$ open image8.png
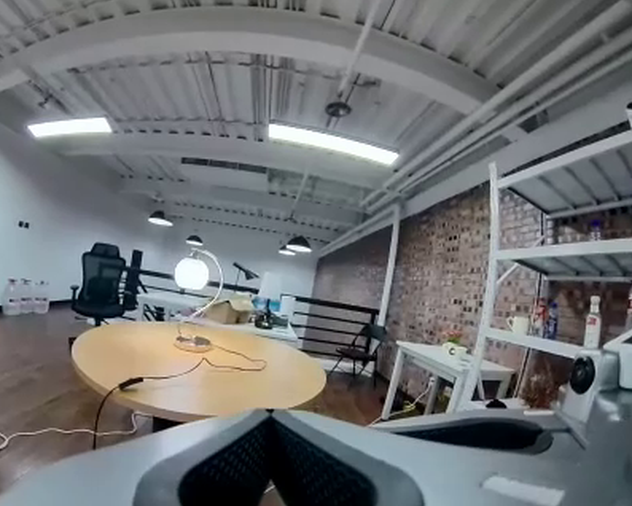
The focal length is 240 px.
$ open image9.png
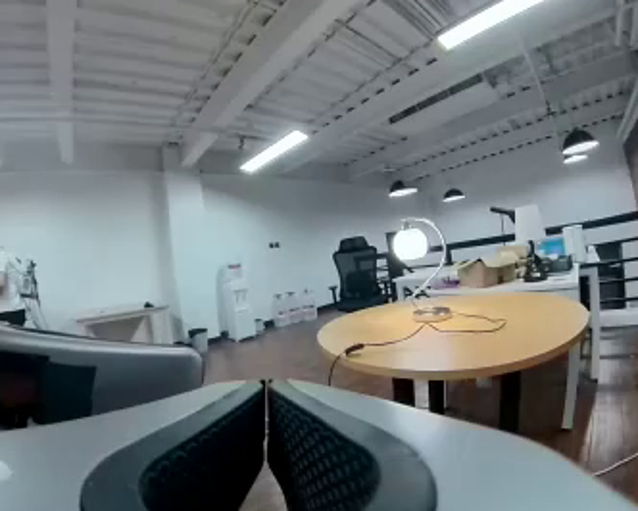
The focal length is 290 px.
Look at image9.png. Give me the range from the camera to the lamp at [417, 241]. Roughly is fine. Approximately 1.1m
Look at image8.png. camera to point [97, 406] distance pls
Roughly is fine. Approximately 1.0m
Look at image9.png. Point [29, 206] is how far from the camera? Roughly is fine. Approximately 2.5m
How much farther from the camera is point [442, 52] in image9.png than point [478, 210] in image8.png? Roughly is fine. 0.5m
